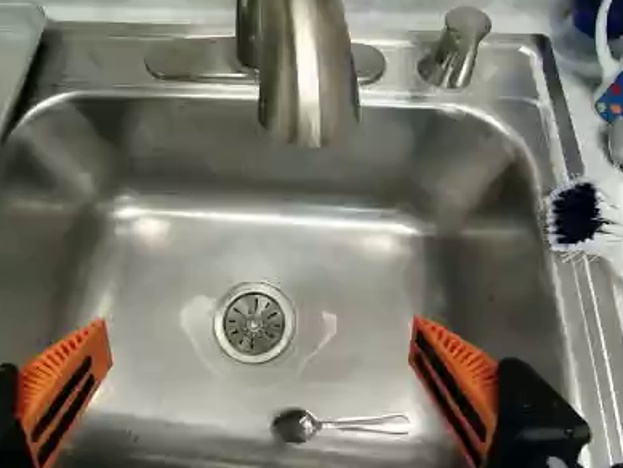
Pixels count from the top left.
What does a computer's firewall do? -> It monitors network traffic and blocks connections that its rules don't allow.
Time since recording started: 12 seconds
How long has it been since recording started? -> 12 seconds
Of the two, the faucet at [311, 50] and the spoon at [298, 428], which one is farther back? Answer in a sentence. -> The more distant is the spoon.
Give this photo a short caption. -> Spoon in a metal sink
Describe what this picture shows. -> A gripper with two orange fingers is held over a stainless steel sink with a spoon lying in it, and a brush rests at the right edge.
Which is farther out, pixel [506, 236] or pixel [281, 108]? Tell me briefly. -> Pixel [506, 236].
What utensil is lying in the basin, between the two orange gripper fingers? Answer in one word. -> Spoon
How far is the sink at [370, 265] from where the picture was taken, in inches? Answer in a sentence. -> The depth is 22.6 inches.
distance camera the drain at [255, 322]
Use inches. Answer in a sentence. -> It's 21.7 inches away.
